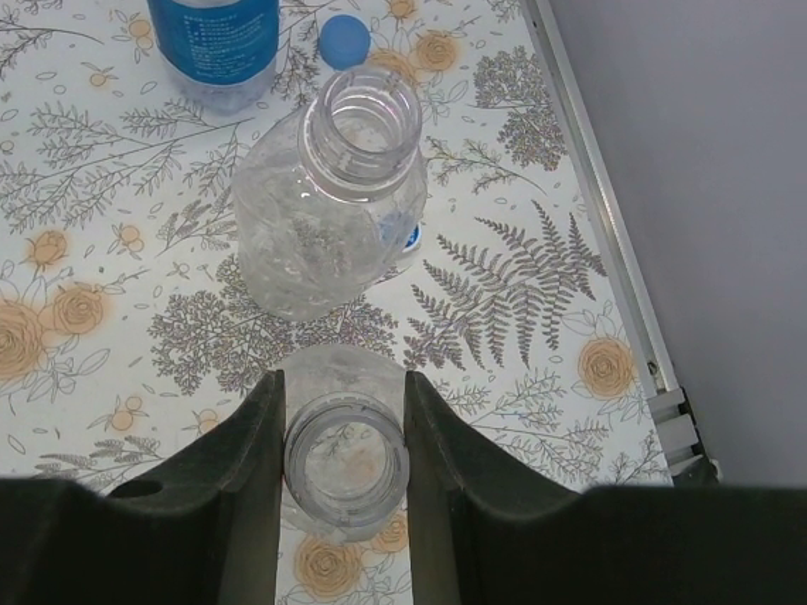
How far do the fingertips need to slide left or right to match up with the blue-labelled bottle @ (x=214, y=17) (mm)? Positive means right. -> -62
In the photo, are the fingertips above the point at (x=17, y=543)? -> yes
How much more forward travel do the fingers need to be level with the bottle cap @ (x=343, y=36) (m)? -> 0.280
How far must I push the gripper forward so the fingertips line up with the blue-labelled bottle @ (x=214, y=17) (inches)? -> 7.0
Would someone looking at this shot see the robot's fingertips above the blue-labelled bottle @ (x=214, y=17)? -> no
